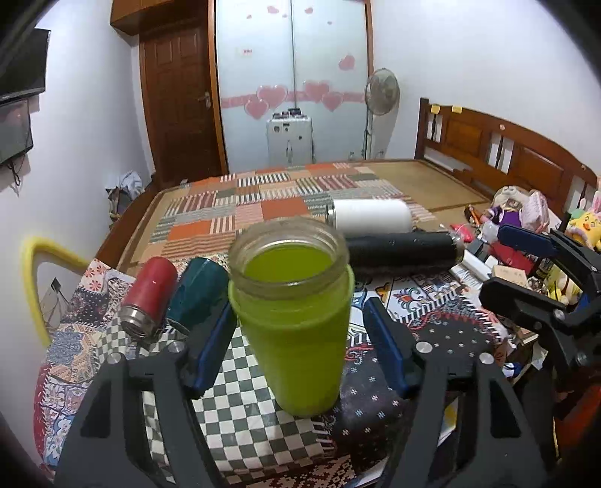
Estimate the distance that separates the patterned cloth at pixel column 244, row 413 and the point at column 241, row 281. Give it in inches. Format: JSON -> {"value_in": 7.0}
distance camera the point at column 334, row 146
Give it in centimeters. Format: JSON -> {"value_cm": 215.8}
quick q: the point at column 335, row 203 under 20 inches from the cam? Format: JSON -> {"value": true}
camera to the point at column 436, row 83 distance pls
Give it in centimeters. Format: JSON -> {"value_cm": 113.6}
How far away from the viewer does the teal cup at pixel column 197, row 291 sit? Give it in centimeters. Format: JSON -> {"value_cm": 23.7}
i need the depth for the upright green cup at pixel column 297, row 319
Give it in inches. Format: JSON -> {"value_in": 3.3}
